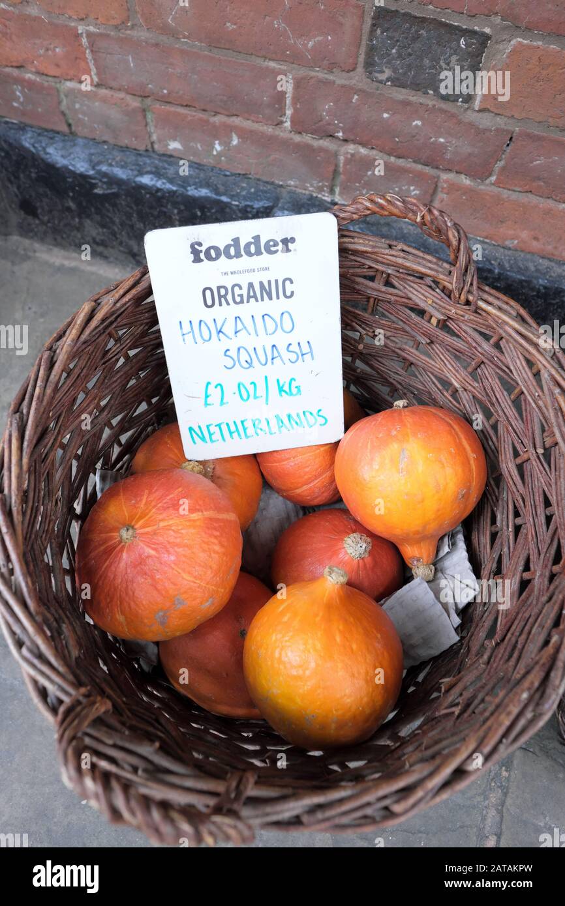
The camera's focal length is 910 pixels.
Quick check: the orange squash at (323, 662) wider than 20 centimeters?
no

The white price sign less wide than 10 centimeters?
no

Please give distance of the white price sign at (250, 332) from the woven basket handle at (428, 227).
19.1 centimeters

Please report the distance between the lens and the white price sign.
87.0 centimeters

